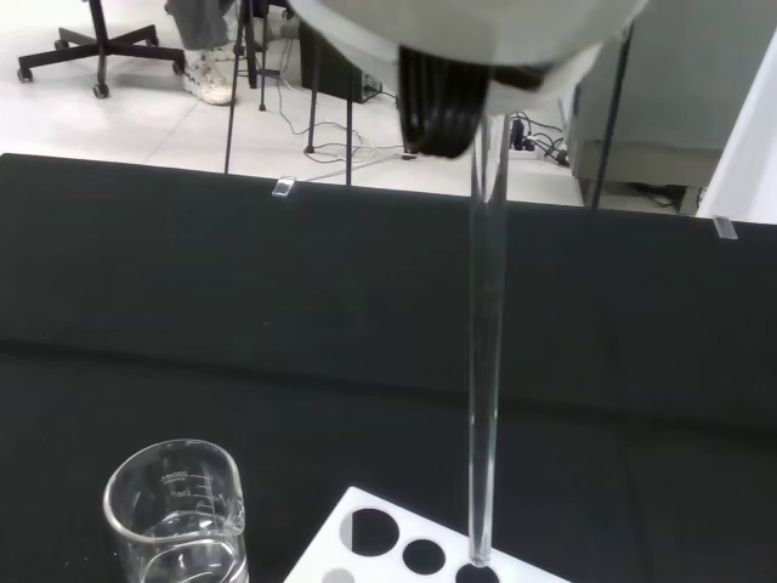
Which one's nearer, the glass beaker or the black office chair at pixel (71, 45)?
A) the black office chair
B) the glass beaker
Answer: B) the glass beaker
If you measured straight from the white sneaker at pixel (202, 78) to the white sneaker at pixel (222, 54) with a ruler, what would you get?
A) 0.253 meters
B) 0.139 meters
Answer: B) 0.139 meters
